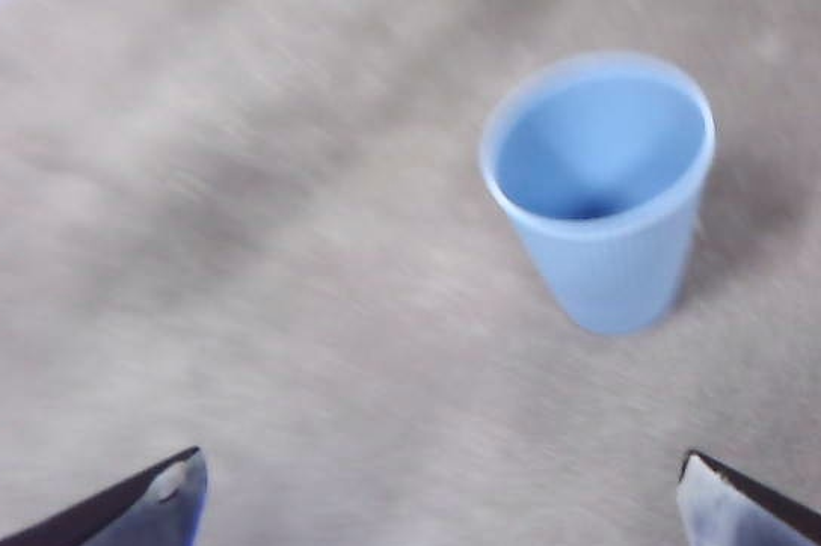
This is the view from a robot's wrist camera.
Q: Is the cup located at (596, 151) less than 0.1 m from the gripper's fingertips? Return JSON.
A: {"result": false}
